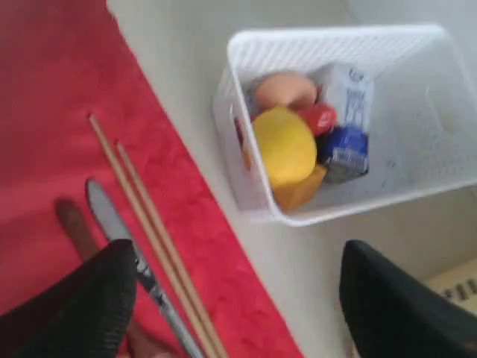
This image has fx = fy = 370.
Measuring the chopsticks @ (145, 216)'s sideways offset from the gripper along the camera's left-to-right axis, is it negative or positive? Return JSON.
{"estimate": "negative"}

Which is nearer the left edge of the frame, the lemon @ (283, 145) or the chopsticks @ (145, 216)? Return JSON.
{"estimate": "the chopsticks"}

